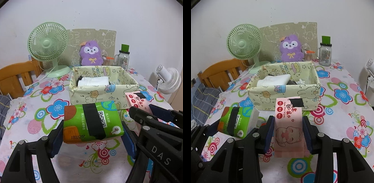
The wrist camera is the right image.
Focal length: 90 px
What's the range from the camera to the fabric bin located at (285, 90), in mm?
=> 200 mm.
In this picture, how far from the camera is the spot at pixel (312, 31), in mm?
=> 457 mm.
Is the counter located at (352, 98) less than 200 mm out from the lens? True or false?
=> False.
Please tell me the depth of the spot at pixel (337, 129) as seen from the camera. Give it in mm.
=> 181 mm.
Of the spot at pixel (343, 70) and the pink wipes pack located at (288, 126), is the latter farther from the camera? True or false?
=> False.
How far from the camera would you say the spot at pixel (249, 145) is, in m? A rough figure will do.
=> 0.06 m.
